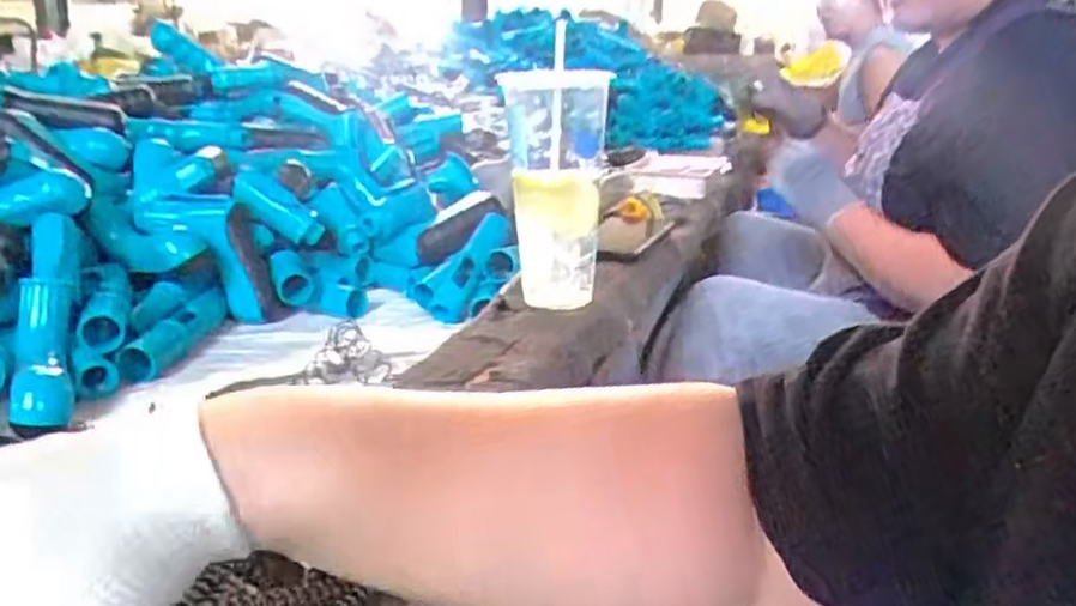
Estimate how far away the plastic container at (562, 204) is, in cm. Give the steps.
Edge pixels: (556, 71), (556, 309)
Real size: about 20.2 cm
Size in the image = 309 - 71 = 238 px
Focal length: about 880 px
Depth = focal length * real size / size in the image = 880 * 20.2 / 238 = 74.7 cm
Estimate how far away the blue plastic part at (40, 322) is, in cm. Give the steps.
Edge pixels: (50, 213), (40, 430)
Real size: about 15.7 cm
Size in the image = sqrt((50 - 40)^2 + (430 - 213)^2) = 217 px
Depth = focal length * real size / size in the image = 880 * 15.7 / 217 = 63.7 cm
